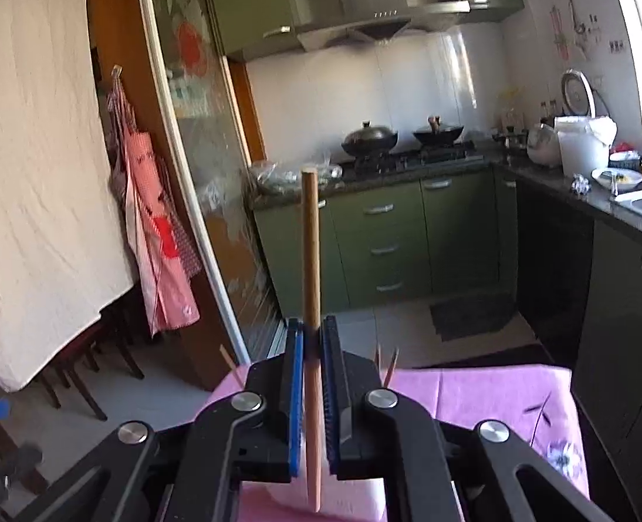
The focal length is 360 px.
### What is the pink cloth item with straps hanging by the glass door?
It looks like a pink apron.

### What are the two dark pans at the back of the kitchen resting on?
The two dark pans are on the gas stove.

### What's the as-the-crow-flies distance from pixel [168, 15] to pixel [53, 375] in inches? Return JSON.
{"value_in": 94.8}

### How far does the white plastic utensil holder seen at [356, 499] lie from the point of view of this shot in inches? Return JSON.
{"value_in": 12.1}

### Distance of the white plastic utensil holder seen at [356, 499] relative to the slim wooden chopstick seen at [310, 267] in inches? Return JSON.
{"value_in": 12.0}

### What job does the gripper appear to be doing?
Handling a wooden chopstick

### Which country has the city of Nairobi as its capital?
Nairobi is the capital of Kenya.

